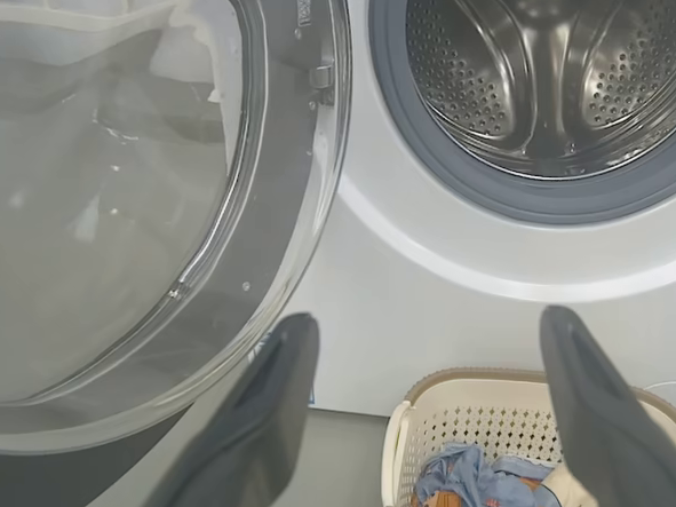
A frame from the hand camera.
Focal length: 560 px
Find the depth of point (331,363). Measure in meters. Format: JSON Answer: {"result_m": 0.615}
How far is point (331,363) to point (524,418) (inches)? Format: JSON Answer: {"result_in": 8.3}
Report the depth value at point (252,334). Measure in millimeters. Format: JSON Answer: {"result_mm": 302}
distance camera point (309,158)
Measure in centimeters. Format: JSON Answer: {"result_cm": 32.8}
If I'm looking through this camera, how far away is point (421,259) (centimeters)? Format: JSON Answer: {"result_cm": 52.7}
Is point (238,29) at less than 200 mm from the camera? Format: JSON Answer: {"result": false}
